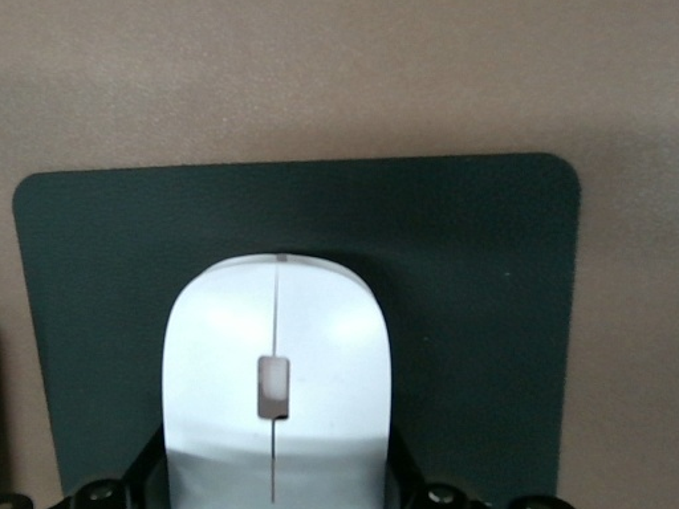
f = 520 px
- the surface at (532,508) camera distance: 4.2 in
- the surface at (598,451) range from camera: 6.4 in
- the surface at (173,324) distance from the surface at (263,198): 1.7 in
